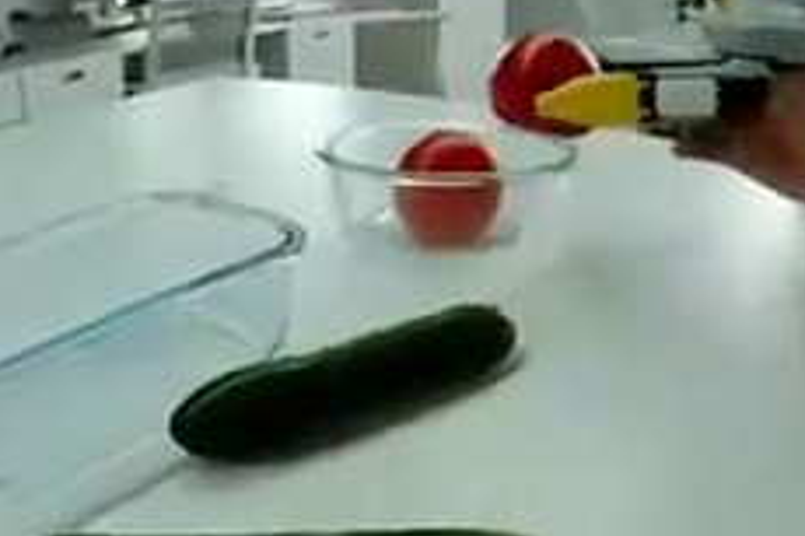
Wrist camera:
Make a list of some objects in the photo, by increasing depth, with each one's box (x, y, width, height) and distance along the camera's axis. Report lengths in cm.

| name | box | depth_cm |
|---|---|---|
| green cucumber | [168, 305, 350, 157] | 28.0 |
| round glass bowl | [318, 119, 260, 137] | 43.7 |

